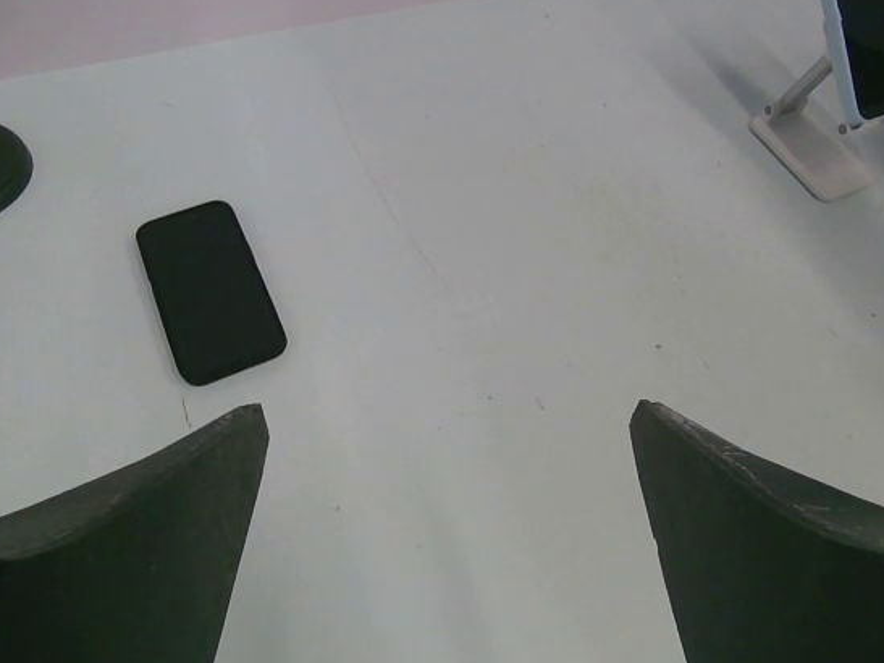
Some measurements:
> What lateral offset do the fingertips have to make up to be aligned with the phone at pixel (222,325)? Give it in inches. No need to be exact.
Roughly 6 in left for the phone at pixel (222,325).
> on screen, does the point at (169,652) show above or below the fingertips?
The point at (169,652) appears below the fingertips in the image.
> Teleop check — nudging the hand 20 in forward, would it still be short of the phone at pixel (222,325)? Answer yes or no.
no
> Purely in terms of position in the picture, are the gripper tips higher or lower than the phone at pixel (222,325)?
In the picture, the gripper tips appear lower than the phone at pixel (222,325).
